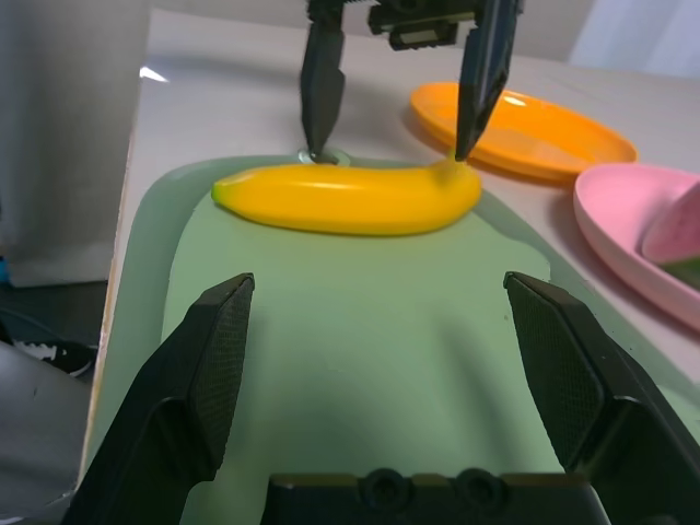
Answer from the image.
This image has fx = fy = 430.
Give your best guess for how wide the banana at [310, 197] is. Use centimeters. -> 3.4 centimeters.
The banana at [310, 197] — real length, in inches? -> 5.5 inches.
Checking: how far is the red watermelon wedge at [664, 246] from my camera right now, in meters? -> 0.220 meters.
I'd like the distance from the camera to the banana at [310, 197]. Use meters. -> 0.208 meters.
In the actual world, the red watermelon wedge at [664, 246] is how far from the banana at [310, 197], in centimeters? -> 18.4 centimeters.
